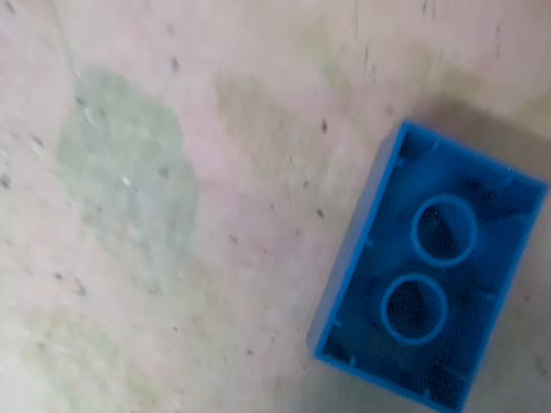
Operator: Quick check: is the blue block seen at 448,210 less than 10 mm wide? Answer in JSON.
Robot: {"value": false}
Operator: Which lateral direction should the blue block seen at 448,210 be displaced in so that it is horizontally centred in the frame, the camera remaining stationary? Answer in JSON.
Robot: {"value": "left"}
